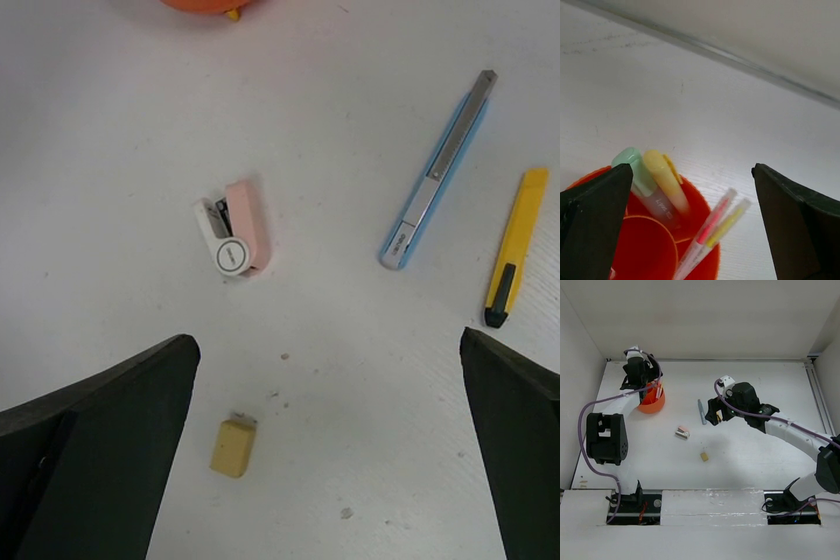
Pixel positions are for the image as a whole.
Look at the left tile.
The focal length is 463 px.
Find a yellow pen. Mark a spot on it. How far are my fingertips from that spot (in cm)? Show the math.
Where the fingertips would meet: pixel (327, 343), depth ~ 14.9 cm
Yellow pen: pixel (515, 247), depth ~ 27.7 cm
Ahead = object depth - fingertip depth = 27.7 - 14.9 = 12.8 cm
Right of the fingertips ~ 10.8 cm
Down from the fingertips ~ -4.1 cm
Straight-line distance = sqrt(ahead**2 + right**2 + down**2) = sqrt(12.8**2 + 10.8**2 + (-4.1)**2) = 17.2 cm
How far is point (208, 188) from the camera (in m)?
0.344
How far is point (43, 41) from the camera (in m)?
0.401
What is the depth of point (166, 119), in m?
0.360
